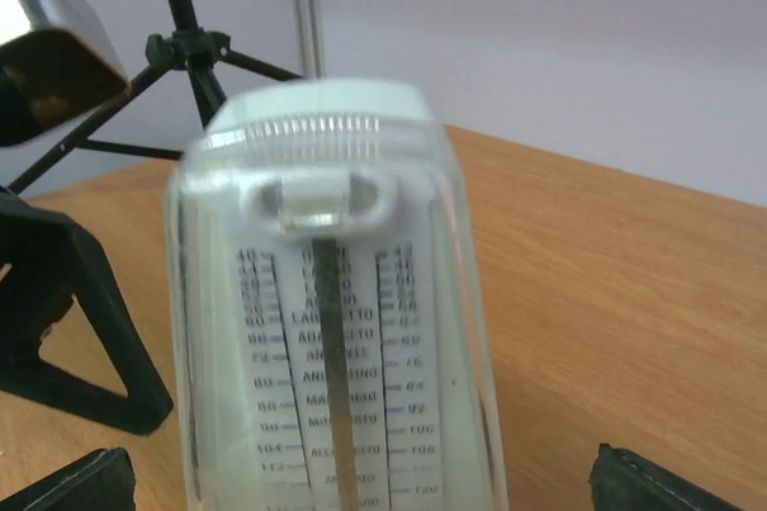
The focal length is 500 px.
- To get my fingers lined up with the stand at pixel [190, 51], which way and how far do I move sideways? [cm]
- Close to 13.7 cm to the left.
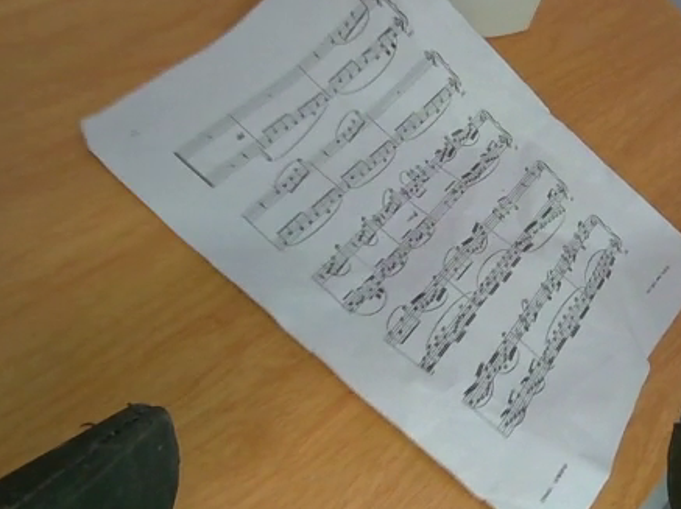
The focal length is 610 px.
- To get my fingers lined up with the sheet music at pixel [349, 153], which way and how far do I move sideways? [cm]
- Close to 4.2 cm to the left.
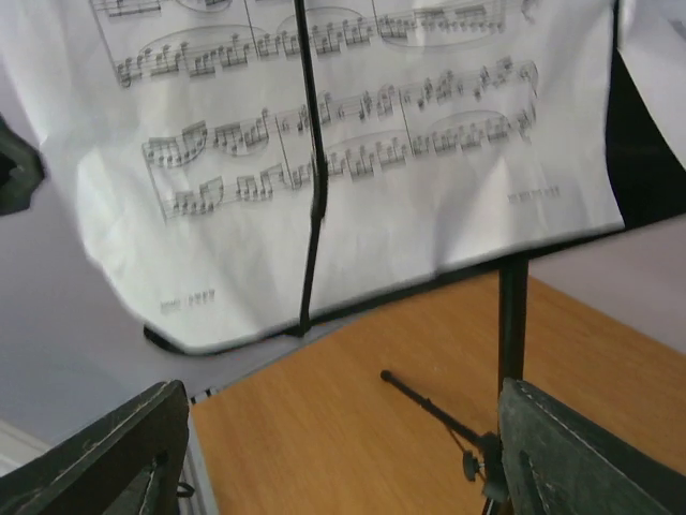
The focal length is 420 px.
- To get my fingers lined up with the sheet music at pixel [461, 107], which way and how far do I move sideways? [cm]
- Close to 4.5 cm to the right.
